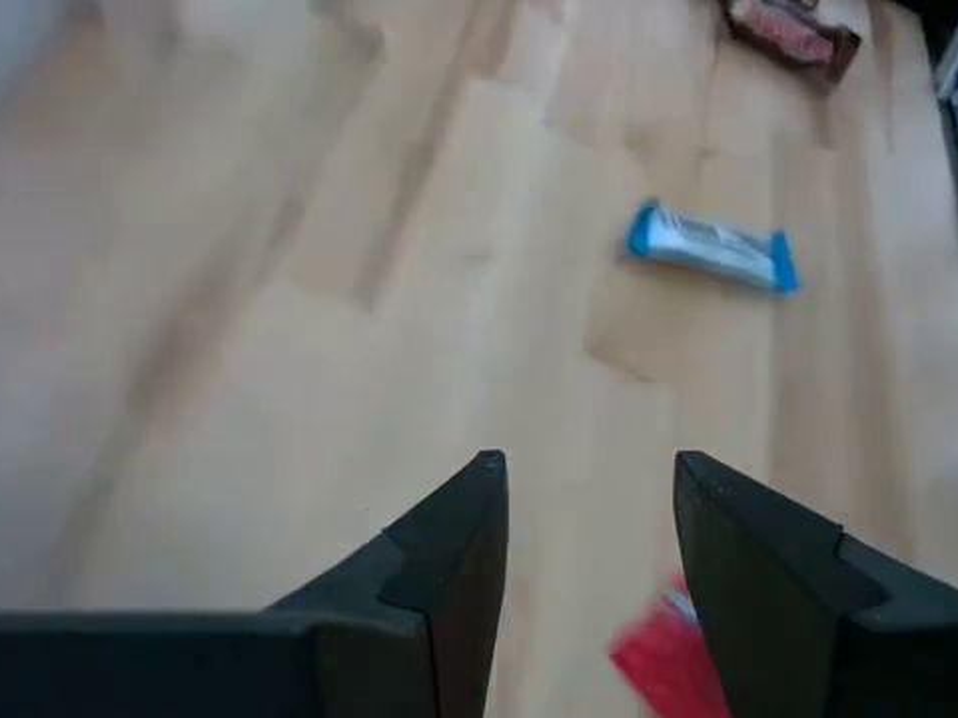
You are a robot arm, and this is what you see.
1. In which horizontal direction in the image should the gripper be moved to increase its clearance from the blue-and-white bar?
left
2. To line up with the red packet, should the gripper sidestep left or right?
right
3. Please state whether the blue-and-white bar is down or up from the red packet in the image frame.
up
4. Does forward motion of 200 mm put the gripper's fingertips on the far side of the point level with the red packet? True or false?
true
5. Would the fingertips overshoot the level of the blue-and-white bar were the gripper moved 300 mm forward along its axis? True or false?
true
